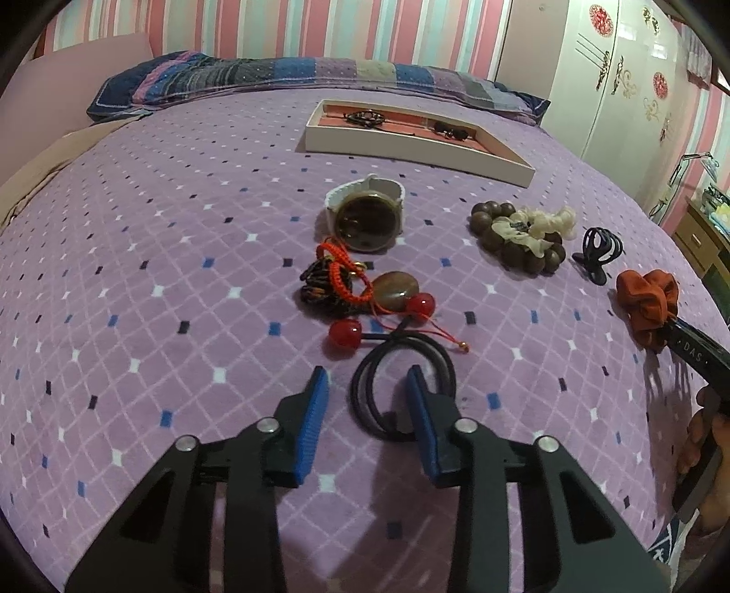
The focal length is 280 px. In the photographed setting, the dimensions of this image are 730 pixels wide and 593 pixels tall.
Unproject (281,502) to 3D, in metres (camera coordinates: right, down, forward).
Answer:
(-0.033, 0.080, 0.086)

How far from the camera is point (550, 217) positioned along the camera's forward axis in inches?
6.63

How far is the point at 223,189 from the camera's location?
22.8 centimetres

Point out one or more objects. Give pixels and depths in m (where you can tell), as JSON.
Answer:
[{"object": "red cord bracelet", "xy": [340, 274]}, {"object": "brown bead bracelet", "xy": [510, 247]}, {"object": "white tray", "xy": [410, 148], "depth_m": 0.315}, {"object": "brown stone", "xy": [396, 288], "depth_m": 0.151}, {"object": "white wardrobe", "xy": [629, 82]}, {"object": "white-strap watch", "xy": [365, 217], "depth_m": 0.173}]

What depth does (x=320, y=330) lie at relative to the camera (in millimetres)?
138

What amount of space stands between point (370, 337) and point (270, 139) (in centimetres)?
35.5

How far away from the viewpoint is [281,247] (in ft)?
0.582

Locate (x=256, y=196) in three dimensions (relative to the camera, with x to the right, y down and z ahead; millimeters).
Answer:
(-94, -89, 220)

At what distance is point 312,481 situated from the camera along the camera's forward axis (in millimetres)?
93

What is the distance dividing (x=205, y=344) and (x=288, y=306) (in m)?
0.049

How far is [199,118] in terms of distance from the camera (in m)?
0.492

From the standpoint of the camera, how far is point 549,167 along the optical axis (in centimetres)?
48.8

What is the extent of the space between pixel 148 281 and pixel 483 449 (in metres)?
0.196

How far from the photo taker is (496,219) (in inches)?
8.55

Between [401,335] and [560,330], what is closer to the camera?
[401,335]

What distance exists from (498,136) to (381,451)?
2.558 feet

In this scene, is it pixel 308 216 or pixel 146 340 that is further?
pixel 308 216

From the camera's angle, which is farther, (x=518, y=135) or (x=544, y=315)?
(x=518, y=135)
